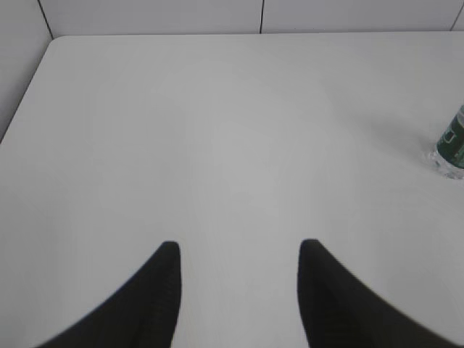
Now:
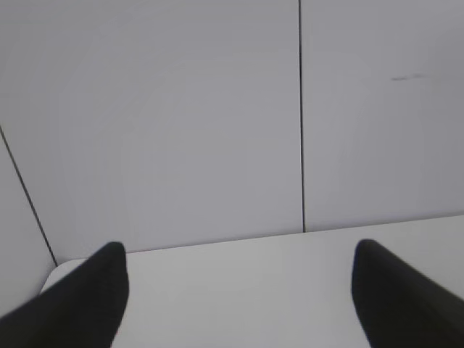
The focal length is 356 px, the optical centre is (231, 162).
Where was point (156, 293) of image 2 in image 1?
[141, 59]
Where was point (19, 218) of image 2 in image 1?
out of view
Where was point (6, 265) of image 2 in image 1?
[18, 22]
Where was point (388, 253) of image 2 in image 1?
on the gripper
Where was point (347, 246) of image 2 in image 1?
[291, 42]
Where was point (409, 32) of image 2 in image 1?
out of view
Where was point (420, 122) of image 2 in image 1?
out of view
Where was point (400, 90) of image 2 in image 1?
out of view
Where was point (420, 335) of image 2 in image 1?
on the gripper
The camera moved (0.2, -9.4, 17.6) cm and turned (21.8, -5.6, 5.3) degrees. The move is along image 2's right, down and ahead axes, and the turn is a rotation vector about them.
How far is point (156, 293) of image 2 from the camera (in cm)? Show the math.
Match in image 1: (141, 59)
Lens distortion: small
Corrected for the turn = (141, 59) rotated by (-21.8, 5.6, -5.3) degrees = (177, 205)
Shift in y = 205 - 293 = -88 px
Pixels from centre = 205 - 162 = 43 px
Depth = (focal length * move down - pixels from centre * move ahead) / shift = (356 * (-9.4) - 43 * 17.6) / (-88) = (-3346.4 - 756.8) / (-88) = -4103.2 / (-88) = 46.6 cm
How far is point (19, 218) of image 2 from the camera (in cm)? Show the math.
Match in image 1: out of view, so can't triangulate
Depth by eye: about 50.7 cm
